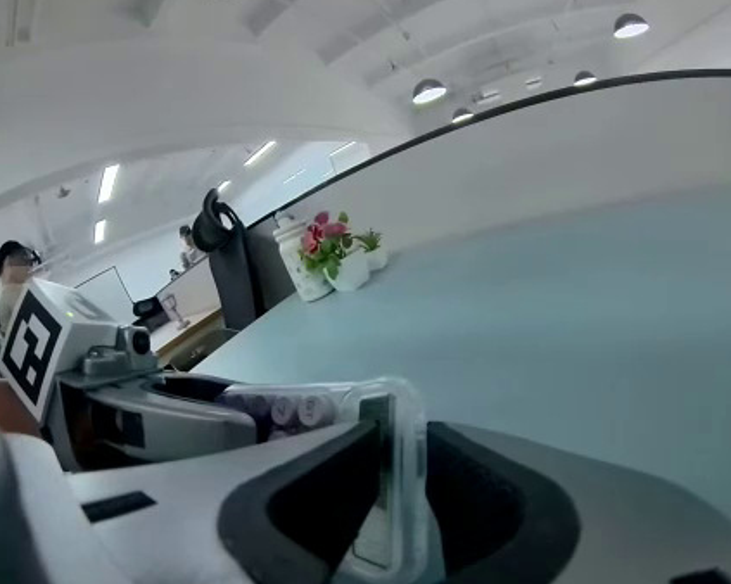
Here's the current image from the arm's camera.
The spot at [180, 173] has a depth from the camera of 489.2 cm.
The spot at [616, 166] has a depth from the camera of 34.2 cm.
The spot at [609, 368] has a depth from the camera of 13.0 cm.
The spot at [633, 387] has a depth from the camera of 10.8 cm.
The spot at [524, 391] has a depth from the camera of 15.6 cm.
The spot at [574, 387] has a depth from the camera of 13.6 cm.
